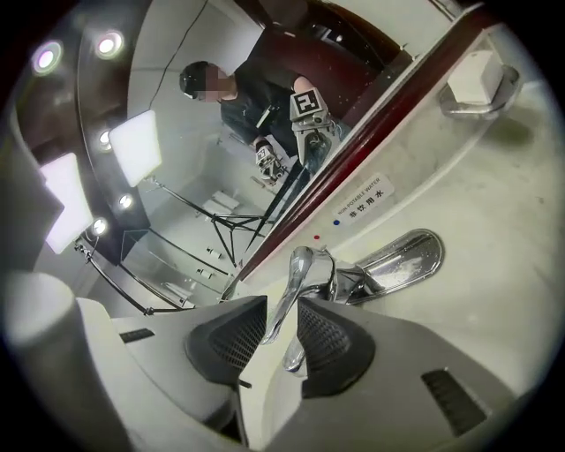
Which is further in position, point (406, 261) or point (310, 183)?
point (310, 183)

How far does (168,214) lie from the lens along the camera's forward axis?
123.7 centimetres

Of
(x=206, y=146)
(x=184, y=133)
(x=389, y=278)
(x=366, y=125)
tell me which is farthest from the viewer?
(x=206, y=146)

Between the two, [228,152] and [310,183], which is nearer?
[310,183]

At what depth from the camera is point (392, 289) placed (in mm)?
130

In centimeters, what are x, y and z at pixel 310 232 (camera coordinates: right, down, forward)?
(5.0, 0.7, 25.4)

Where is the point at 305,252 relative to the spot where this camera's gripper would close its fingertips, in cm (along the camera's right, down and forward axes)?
(3.2, -2.5, 5.3)

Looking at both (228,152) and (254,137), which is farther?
(228,152)

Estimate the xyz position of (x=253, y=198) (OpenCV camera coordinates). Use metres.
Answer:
(-0.448, -0.454, 1.891)

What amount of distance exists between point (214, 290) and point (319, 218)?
1.39 m

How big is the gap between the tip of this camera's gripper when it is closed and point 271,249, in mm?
213

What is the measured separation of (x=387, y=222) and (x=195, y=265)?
153.8cm

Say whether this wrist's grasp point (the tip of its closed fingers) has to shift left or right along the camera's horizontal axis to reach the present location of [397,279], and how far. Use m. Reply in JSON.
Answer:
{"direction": "right", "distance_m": 0.147}

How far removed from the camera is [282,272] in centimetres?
39.5

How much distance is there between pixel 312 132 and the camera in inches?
11.62

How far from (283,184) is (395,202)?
1.67 meters

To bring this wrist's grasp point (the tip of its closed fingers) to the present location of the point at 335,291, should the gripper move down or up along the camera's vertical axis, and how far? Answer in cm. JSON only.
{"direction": "down", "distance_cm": 2.1}

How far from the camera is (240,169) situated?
1.66 m

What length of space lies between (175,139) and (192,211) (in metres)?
0.87

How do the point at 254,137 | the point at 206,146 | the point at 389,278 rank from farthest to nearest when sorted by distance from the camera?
the point at 206,146 → the point at 254,137 → the point at 389,278

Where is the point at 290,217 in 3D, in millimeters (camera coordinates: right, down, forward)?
(10, -21, 242)

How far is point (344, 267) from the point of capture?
168 millimetres

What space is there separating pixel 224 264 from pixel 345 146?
4.764ft

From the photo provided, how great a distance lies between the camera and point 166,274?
106.0 cm

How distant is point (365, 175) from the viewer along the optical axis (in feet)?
0.51

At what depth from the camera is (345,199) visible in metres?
0.19

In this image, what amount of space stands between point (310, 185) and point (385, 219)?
136 millimetres
